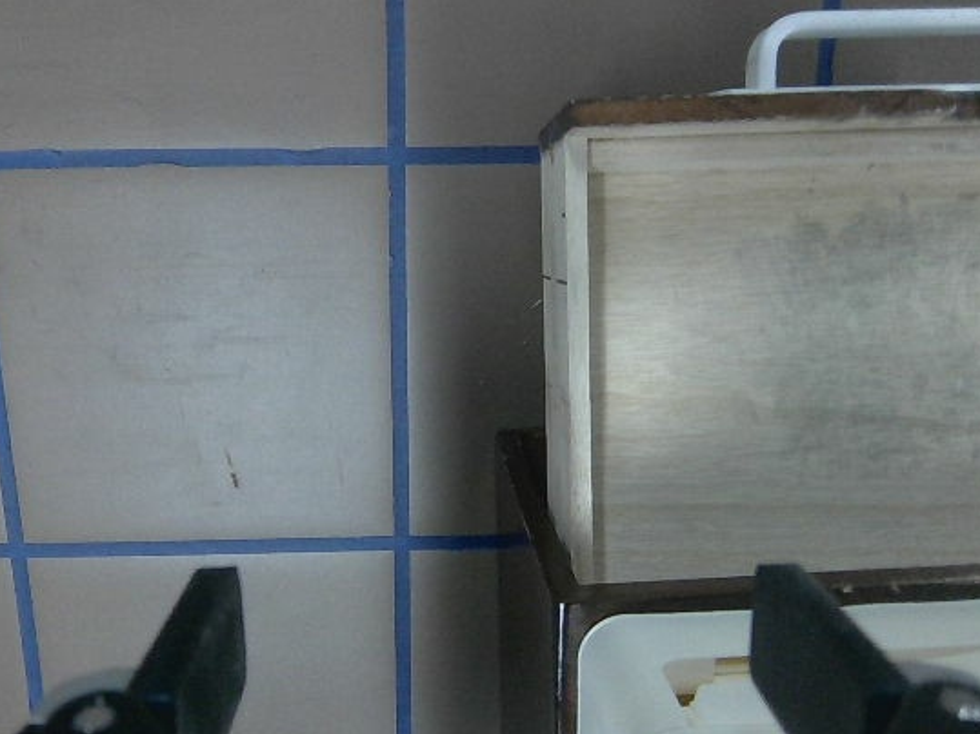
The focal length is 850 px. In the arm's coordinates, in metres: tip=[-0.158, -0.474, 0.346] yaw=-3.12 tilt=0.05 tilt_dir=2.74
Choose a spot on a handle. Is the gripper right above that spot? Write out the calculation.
Handle: pixel (920, 20)
Where the gripper would land: (444, 304)
Gap right in the picture ≈ 0.211 m
Gap up in the picture ≈ 0.136 m
Picture right, in the arm's axes = (cos(yaw), sin(yaw)) = (cos(-3.12), sin(-3.12)) = (-1.000, -0.022)
Picture up, in the arm's axes = (-sin(yaw), cos(yaw)) = (0.022, -1.000)
Move = gap right * picture right + gap up * picture up = 0.211 * (-1.000, -0.022) + 0.136 * (0.022, -1.000) = (-0.208, -0.141) m
Target = tip + move = (-0.158, -0.474) + (-0.208, -0.141) = (-0.366, -0.615) m
Length of the move = sqrt((-0.208)^2 + (-0.141)^2) = 0.251 m
Lined up (within 0.02 m)? 0.251 >= 0.02, so no
